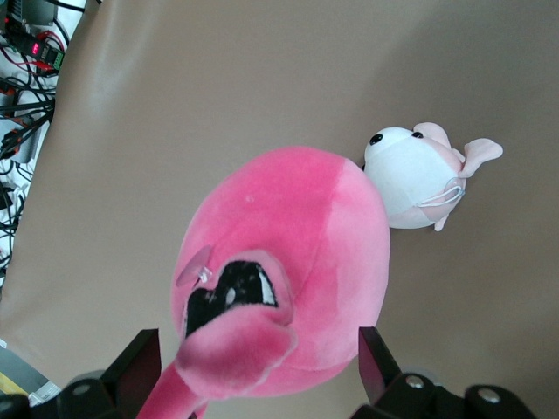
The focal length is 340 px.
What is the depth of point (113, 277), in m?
0.783
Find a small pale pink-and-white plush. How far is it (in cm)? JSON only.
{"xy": [416, 178], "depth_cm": 32.8}
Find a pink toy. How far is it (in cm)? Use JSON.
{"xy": [288, 254], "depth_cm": 15.7}
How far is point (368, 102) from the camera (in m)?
0.461
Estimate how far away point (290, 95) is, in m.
0.489
